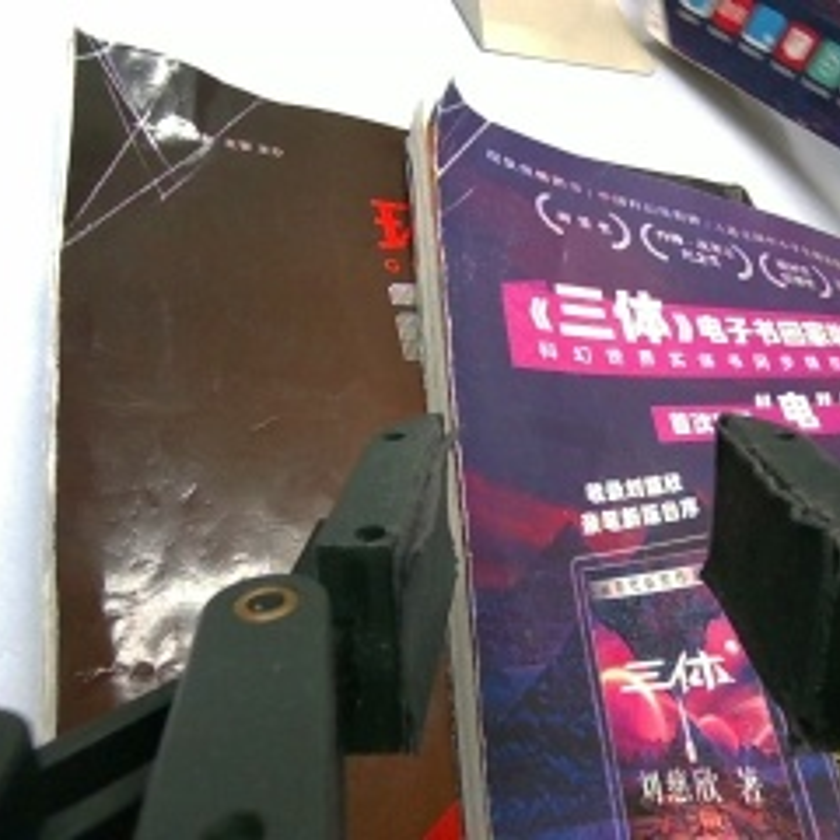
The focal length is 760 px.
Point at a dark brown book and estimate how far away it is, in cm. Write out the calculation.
Location: (215, 351)
Edge pixels: (61, 383), (421, 383)
Size in pixels = 421 - 61 = 360 px
Physical size: about 6.8 cm
Depth = focal length * physical size / size in pixels = 760 * 6.8 / 360 = 14.4 cm
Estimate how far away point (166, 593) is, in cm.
12.2
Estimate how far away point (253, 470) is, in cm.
14.0
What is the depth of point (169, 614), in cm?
12.1
